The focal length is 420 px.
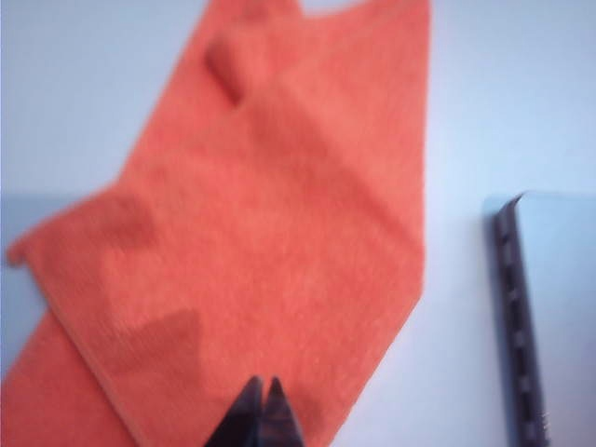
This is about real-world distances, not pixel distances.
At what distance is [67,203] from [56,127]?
1.60 inches

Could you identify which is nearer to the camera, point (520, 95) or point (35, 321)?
point (35, 321)

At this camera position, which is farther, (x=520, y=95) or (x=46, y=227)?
(x=520, y=95)

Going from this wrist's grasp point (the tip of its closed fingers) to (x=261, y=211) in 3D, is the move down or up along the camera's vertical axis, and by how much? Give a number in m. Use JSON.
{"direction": "up", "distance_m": 0.044}

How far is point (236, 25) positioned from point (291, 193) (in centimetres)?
9.1

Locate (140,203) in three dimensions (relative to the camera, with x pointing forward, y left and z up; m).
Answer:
(0.196, 0.077, 0.010)

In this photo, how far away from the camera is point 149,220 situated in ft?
0.641

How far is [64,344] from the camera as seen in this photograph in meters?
0.177

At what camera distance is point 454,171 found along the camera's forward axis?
0.777 ft

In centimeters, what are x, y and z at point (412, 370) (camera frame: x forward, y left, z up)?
(20.3, -5.1, -7.0)

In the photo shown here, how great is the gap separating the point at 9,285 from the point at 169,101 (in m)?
0.112

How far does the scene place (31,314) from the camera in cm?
18.3

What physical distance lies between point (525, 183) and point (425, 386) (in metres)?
0.128

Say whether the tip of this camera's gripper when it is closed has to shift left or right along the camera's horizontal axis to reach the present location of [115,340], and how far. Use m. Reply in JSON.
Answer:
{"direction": "left", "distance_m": 0.071}

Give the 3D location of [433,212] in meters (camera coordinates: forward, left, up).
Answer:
(0.228, -0.069, 0.006)

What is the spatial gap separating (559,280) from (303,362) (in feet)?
0.422

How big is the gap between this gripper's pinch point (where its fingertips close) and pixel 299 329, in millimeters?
98

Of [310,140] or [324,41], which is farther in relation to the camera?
[324,41]

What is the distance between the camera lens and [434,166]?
0.236 meters

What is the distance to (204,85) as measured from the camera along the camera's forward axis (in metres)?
0.218

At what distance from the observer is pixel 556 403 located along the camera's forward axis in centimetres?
18.7

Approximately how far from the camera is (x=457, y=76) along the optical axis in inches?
10.09

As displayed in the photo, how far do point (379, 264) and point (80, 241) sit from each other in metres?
0.136

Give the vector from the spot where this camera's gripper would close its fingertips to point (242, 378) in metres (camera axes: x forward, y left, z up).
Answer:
(0.088, 0.018, -0.029)

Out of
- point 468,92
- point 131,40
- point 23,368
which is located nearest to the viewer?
point 23,368

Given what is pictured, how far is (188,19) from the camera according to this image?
238mm

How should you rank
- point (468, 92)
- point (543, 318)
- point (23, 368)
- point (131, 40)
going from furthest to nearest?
point (468, 92), point (131, 40), point (543, 318), point (23, 368)
